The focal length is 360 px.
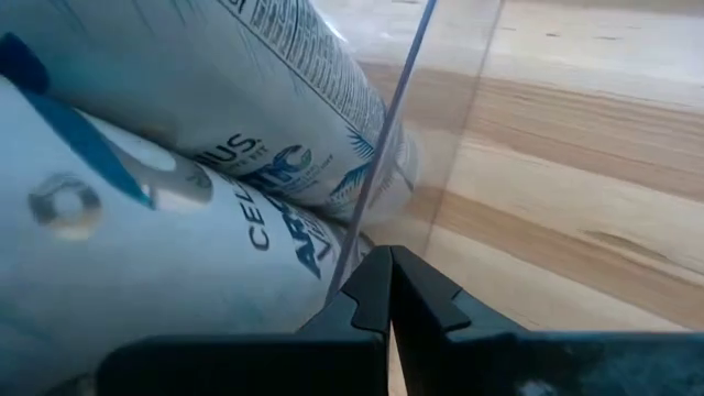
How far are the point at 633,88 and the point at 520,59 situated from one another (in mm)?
47

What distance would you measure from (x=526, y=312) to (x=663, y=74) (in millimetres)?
110

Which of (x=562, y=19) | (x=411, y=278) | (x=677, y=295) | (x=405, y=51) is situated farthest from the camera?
(x=405, y=51)

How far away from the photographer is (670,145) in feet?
0.441

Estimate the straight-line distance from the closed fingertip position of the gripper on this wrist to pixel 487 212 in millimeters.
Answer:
67

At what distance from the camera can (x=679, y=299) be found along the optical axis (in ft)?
0.408

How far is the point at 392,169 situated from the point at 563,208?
72 millimetres

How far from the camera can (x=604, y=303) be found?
133 mm

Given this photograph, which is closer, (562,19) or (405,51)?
(562,19)

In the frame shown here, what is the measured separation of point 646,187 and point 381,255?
11.3 cm

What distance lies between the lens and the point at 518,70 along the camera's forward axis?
0.539 feet

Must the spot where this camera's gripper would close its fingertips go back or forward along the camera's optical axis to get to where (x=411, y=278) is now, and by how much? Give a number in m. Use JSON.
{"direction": "back", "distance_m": 0.030}

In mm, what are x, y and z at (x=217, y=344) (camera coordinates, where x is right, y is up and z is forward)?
(-14, -14, 34)

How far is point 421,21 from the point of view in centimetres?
19.4

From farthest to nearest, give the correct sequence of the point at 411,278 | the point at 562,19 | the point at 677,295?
the point at 562,19 → the point at 677,295 → the point at 411,278

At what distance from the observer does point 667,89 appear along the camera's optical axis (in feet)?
0.454

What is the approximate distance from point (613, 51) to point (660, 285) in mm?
97

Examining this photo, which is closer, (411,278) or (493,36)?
(411,278)

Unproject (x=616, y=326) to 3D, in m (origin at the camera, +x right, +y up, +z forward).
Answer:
(0.094, -0.047, 0.130)

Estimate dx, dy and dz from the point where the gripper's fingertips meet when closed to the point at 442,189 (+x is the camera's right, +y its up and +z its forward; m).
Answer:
(0.028, 0.022, 0.059)

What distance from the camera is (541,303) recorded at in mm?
141

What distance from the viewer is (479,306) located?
67 millimetres

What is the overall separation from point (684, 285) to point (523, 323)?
0.183 feet

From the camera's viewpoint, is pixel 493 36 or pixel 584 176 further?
pixel 493 36

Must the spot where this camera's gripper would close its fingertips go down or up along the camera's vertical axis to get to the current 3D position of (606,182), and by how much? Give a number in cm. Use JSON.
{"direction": "up", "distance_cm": 2.5}

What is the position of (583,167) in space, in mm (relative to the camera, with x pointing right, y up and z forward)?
(92, 12, 145)

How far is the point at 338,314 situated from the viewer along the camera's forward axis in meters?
0.064
